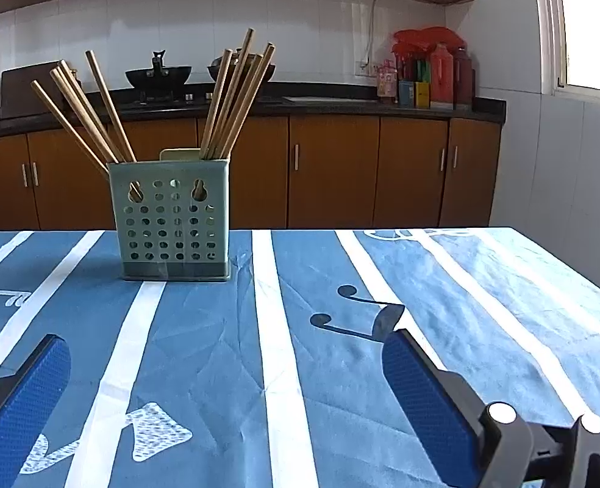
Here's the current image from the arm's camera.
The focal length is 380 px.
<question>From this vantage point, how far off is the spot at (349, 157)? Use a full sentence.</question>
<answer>The spot at (349, 157) appears at a camera distance of 159 centimeters.</answer>
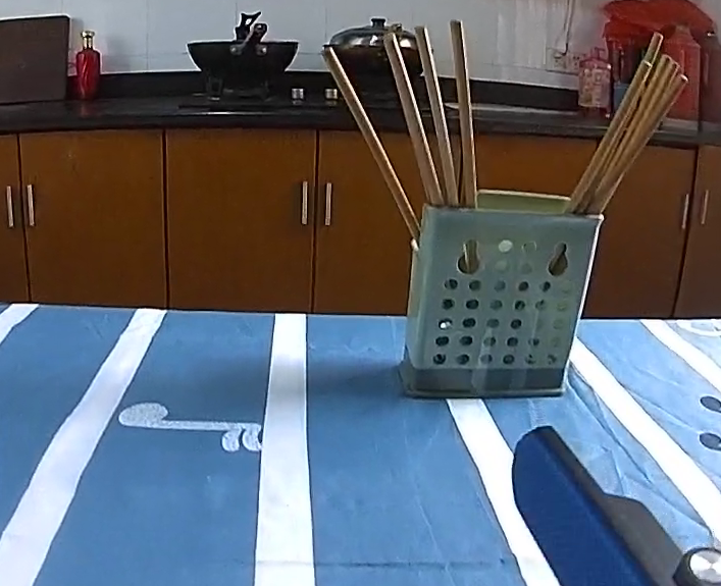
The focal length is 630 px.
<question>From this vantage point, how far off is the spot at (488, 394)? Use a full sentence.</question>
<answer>The spot at (488, 394) appears at a camera distance of 46 centimeters.</answer>
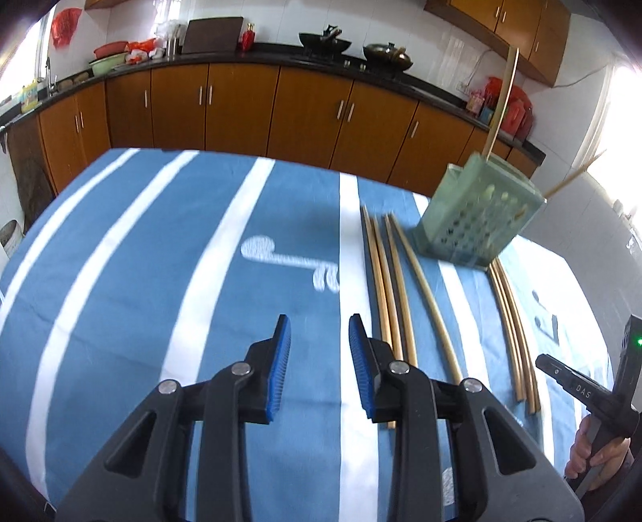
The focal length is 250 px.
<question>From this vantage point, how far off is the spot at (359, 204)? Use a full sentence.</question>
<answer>The spot at (359, 204) appears at a camera distance of 32 centimeters.</answer>
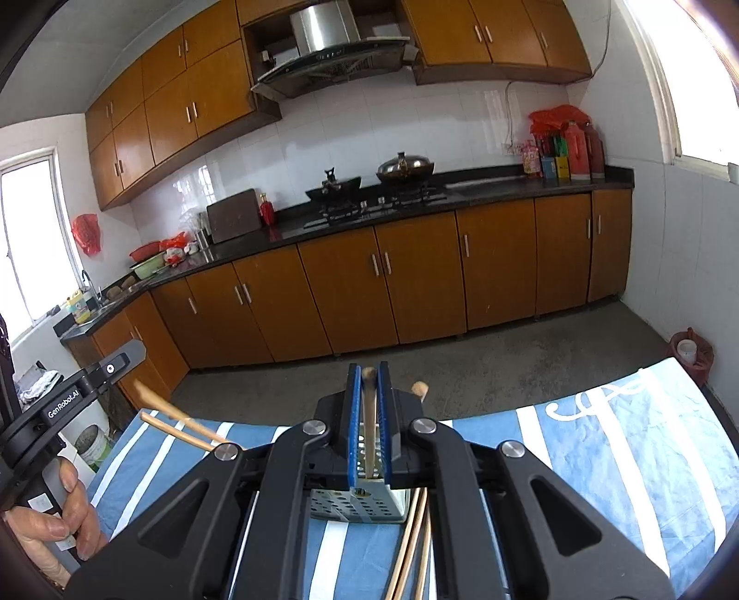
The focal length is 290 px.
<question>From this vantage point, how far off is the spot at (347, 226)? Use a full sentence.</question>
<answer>The spot at (347, 226) appears at a camera distance of 124 centimeters.</answer>
